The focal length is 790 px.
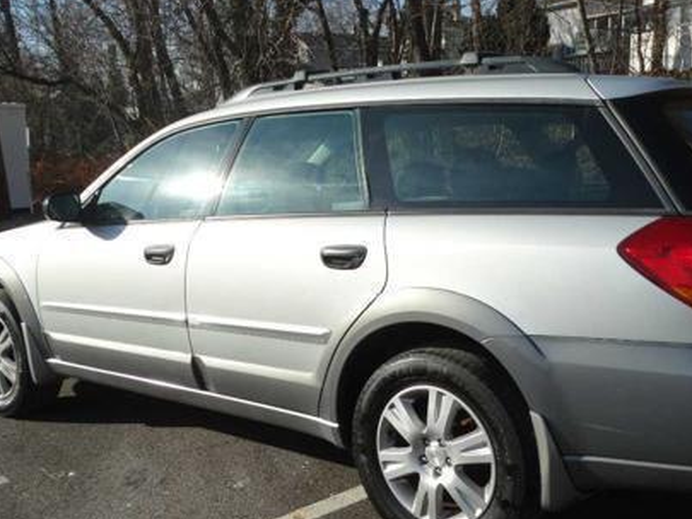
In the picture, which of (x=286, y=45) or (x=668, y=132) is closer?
(x=668, y=132)

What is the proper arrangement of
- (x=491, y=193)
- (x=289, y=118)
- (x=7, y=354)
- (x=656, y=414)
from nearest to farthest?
(x=656, y=414) < (x=491, y=193) < (x=289, y=118) < (x=7, y=354)

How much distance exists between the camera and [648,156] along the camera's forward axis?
8.22 ft

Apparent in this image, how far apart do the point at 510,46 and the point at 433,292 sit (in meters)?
12.1

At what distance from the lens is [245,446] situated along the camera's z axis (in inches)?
158

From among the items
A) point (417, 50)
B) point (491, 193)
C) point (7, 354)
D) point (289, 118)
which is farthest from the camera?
point (417, 50)

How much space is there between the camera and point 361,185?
3.14 meters

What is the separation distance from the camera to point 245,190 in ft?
11.6

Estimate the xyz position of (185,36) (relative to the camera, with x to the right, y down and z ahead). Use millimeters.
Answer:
(-2660, -3709, 13266)

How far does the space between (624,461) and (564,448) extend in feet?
0.61

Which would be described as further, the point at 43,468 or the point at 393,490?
the point at 43,468

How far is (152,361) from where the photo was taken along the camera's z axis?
12.4ft

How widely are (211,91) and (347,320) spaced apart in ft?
40.0

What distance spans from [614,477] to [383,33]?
15.1 meters

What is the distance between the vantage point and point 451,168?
2930 millimetres

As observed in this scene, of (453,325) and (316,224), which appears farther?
(316,224)

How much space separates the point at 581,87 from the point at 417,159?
669mm

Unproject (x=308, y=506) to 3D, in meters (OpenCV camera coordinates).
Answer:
(-0.15, 1.03, 3.37)

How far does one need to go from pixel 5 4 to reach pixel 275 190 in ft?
74.8

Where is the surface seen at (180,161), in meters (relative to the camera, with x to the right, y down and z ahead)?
(-0.80, -0.48, 3.92)

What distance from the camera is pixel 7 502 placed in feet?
11.9

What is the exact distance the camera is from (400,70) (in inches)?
136

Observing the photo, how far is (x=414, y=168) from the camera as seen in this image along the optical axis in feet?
9.96
